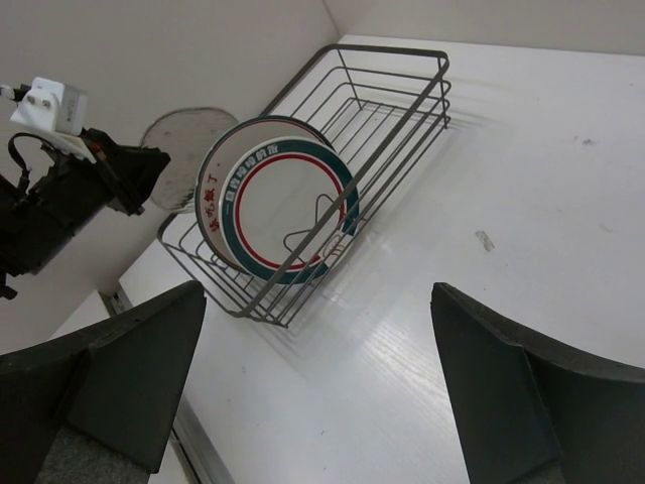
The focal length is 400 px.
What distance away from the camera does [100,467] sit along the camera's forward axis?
8.4cm

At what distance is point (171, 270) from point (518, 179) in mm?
565

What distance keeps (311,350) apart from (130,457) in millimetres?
392

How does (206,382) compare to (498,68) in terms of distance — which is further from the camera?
(498,68)

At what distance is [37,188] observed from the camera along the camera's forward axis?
0.373 meters

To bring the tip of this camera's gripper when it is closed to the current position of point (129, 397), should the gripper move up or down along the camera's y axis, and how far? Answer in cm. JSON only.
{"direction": "down", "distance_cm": 1.9}

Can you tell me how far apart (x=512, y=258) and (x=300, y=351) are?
0.267m

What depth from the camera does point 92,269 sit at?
0.741 metres

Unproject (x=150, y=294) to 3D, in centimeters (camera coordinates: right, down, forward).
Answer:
(-31.4, 9.7, 68.5)

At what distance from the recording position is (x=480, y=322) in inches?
3.97

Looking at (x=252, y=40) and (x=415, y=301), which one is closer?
(x=415, y=301)

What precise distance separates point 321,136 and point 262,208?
117 mm

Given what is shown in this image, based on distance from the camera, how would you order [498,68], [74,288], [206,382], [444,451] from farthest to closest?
[74,288]
[498,68]
[206,382]
[444,451]

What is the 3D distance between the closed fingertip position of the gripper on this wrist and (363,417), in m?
0.309

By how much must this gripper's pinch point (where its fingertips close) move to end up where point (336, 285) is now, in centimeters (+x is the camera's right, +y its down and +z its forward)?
(1.2, 4.1, 36.4)

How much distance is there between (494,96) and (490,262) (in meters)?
0.270

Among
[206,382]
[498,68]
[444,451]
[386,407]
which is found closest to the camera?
[444,451]

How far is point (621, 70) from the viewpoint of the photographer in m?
0.484

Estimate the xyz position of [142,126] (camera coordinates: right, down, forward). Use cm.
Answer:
(-33.5, -20.0, 69.8)

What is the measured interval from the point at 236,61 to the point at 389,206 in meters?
0.449

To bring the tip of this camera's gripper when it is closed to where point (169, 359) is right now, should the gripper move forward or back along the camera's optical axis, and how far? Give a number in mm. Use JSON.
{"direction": "back", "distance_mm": 31}

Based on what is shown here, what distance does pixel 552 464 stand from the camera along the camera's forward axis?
0.070 m

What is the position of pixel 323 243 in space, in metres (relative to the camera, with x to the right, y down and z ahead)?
(-0.010, 0.005, 0.478)

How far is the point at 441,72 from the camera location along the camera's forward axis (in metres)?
0.472

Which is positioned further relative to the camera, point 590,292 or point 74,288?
point 74,288

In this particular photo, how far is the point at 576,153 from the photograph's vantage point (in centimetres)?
45.3

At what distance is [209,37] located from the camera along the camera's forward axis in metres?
0.708
